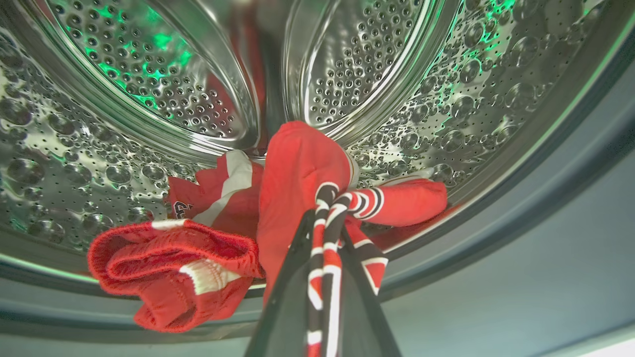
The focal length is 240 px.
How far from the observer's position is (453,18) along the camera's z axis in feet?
0.742

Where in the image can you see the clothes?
(297,163)

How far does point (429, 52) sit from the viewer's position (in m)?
0.251

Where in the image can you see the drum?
(397, 75)
